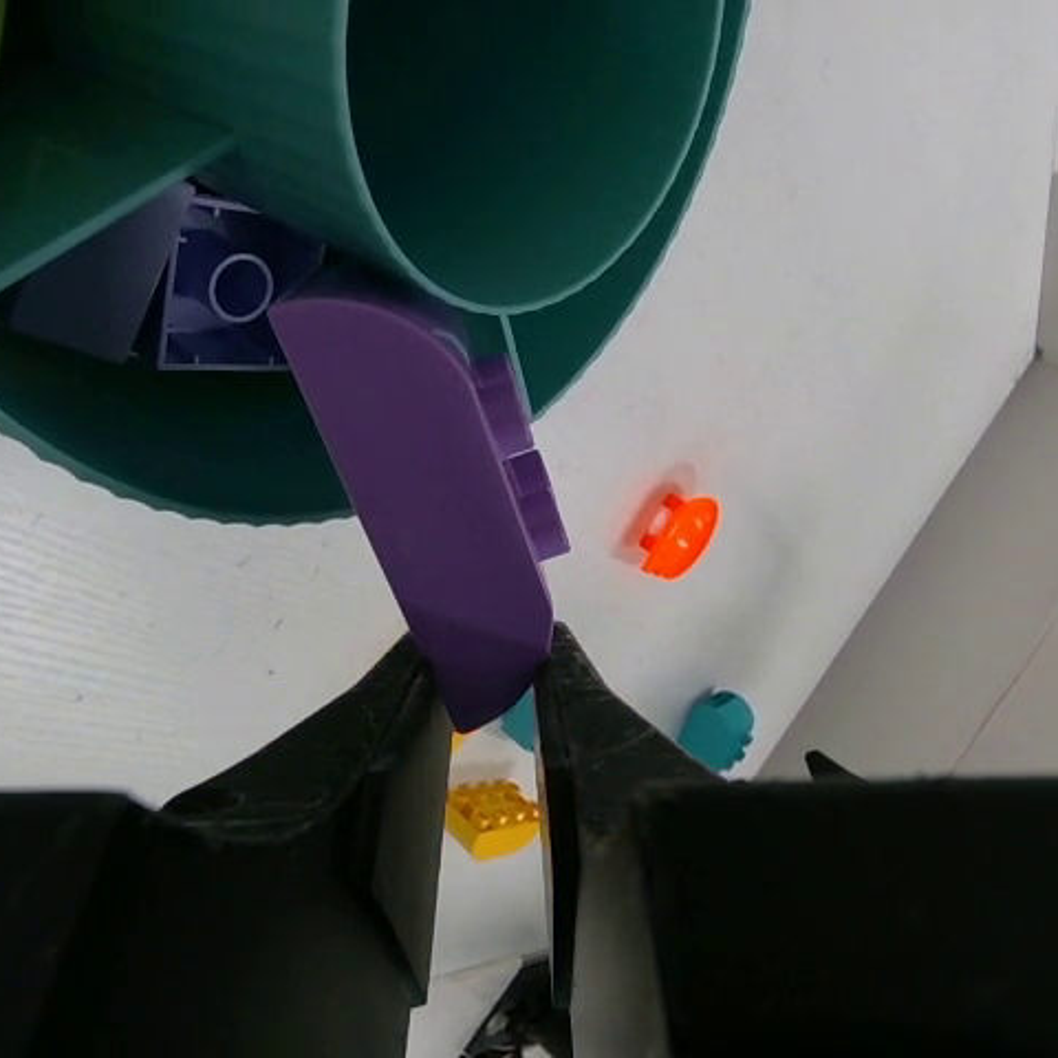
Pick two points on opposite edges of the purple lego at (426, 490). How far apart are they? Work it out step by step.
Actual span ≈ 2.0 cm
Edges: (362, 520), (505, 455)
Span in the image = √((505 − 362)² + (520 − 455)²) = 157 px
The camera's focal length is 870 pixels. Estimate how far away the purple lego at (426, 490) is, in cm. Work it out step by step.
Distance from the camera = focal length × actual span ÷ span in the image = 870 × 2.0 ÷ 157 = 11.1 cm
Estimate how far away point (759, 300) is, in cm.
40.5
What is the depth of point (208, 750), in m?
0.29
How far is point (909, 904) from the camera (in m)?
0.03
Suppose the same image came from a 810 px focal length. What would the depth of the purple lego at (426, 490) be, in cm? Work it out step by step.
Distance from the camera = focal length × actual span ÷ span in the image = 810 × 2.0 ÷ 157 = 10.3 cm
